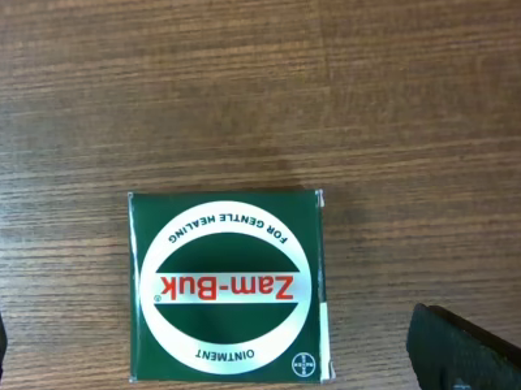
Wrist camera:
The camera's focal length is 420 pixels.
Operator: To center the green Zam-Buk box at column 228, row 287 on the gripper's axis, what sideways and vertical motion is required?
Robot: 4 mm right; 26 mm down
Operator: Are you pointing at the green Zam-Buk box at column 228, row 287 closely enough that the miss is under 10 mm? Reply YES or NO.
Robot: NO
